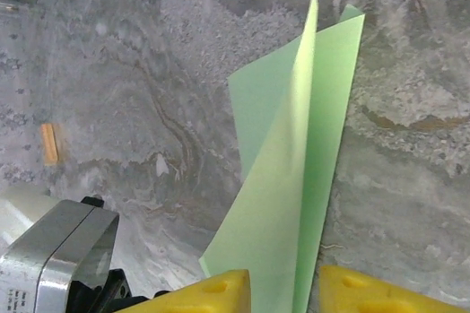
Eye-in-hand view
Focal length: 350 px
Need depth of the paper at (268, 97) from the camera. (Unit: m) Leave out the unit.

0.178

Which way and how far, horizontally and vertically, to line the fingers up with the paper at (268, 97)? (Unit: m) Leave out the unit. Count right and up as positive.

-0.007, +0.021

